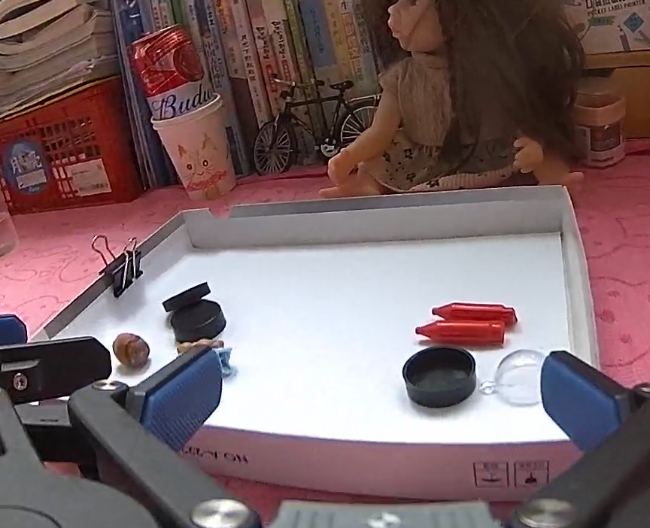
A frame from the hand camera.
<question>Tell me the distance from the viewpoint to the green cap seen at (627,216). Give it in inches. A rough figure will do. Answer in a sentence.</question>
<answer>I don't see the green cap anywhere in the frame.</answer>
<question>Point to a black cap.</question>
<answer>(439,377)</answer>
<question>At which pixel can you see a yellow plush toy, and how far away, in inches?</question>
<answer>This photo doesn't show any yellow plush toy.</answer>
